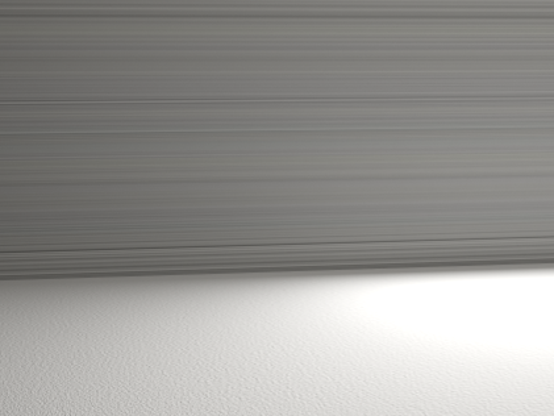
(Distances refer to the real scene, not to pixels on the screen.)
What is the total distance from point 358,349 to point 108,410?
765 millimetres

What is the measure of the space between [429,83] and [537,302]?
0.88 m

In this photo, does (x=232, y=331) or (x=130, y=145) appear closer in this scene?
(x=232, y=331)

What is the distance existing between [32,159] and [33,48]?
363mm

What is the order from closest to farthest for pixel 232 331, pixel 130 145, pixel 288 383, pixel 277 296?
pixel 288 383 < pixel 232 331 < pixel 277 296 < pixel 130 145

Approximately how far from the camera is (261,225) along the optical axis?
3.96 m

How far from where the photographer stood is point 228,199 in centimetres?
393

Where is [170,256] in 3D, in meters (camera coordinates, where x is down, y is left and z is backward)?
(0.16, 0.36, -3.92)

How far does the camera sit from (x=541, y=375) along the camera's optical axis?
277 cm

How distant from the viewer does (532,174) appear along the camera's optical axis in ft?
13.5

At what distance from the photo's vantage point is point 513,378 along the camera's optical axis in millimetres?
2752

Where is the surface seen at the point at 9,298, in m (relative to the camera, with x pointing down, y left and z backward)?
(0.28, 0.83, -3.58)

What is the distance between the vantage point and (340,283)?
150 inches

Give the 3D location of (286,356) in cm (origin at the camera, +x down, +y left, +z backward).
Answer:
(37, -2, -293)

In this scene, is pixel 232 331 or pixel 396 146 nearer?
pixel 232 331

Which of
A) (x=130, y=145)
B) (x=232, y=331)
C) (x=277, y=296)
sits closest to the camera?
(x=232, y=331)

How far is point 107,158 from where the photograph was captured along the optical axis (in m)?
3.84

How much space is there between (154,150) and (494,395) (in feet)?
5.42

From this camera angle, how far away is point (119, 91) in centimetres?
382

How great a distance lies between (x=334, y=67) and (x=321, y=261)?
664 millimetres

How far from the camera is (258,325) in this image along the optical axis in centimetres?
324

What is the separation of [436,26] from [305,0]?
0.46 metres

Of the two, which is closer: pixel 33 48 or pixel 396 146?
pixel 33 48
